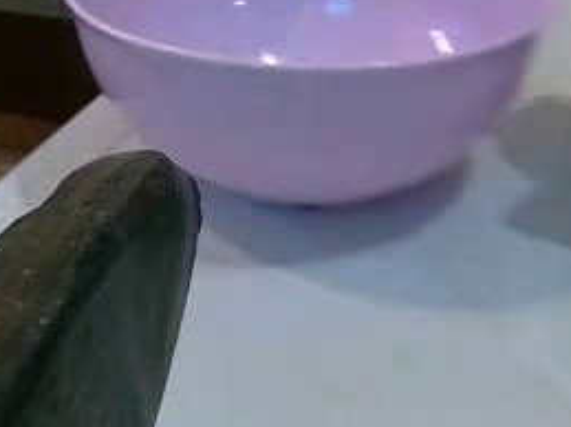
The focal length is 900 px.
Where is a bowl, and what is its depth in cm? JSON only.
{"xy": [305, 42], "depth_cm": 31.9}
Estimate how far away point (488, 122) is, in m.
0.256
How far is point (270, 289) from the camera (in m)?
0.234
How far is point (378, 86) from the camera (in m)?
0.216
